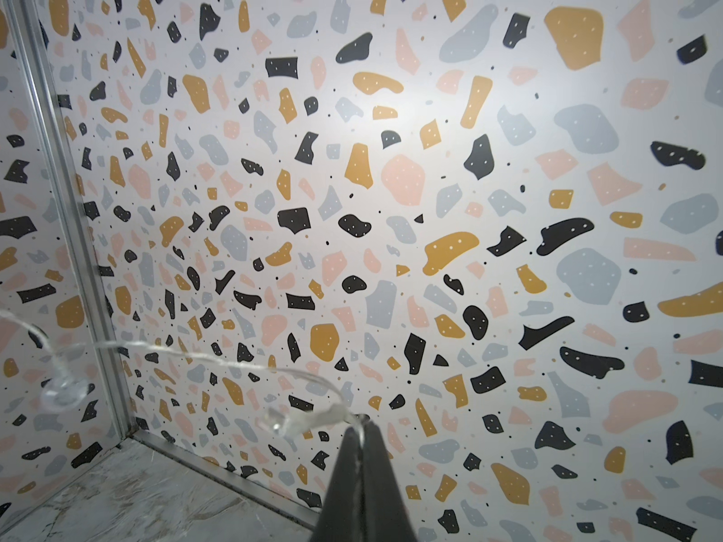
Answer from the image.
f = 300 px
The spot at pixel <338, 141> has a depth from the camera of 0.406 m.
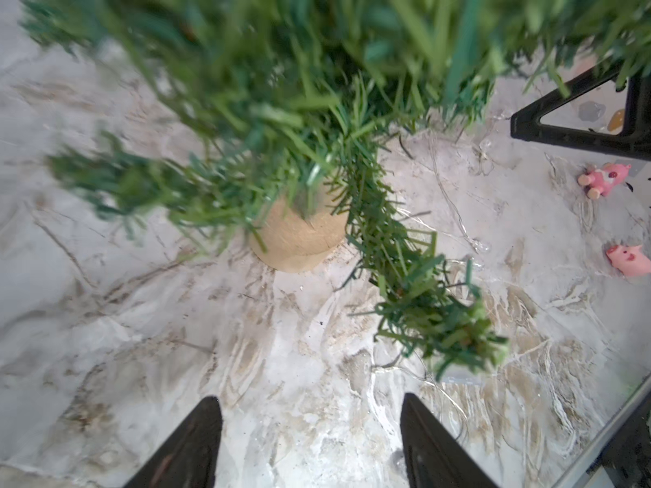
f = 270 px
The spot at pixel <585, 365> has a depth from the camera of 0.341 m.
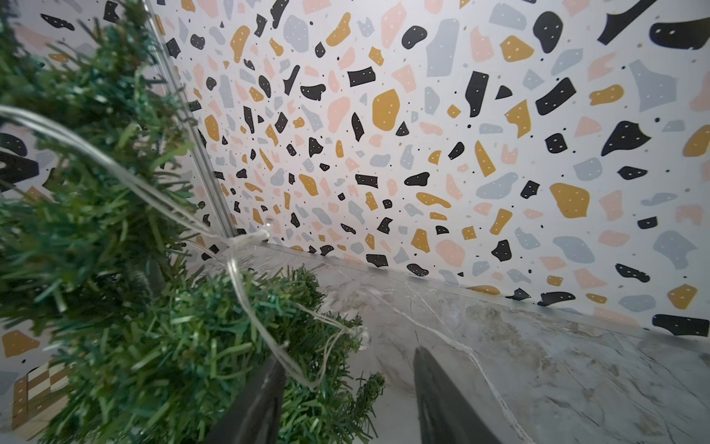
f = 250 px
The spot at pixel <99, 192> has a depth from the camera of 0.093 m.
